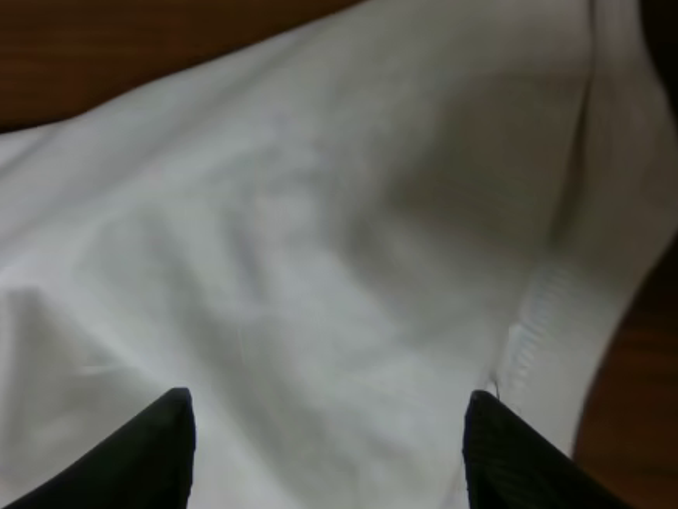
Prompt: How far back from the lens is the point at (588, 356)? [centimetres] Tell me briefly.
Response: The point at (588, 356) sits about 15 cm away.

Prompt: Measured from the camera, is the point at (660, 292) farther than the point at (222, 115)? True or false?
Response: False

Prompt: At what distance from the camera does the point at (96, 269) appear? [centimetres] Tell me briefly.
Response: The depth is 18 cm.

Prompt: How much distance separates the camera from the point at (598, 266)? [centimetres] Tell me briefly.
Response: I'd say 14 cm.

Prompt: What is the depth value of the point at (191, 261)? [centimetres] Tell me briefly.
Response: The point at (191, 261) sits about 17 cm away.

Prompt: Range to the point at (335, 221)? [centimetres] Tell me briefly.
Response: Roughly 16 cm from the viewpoint.

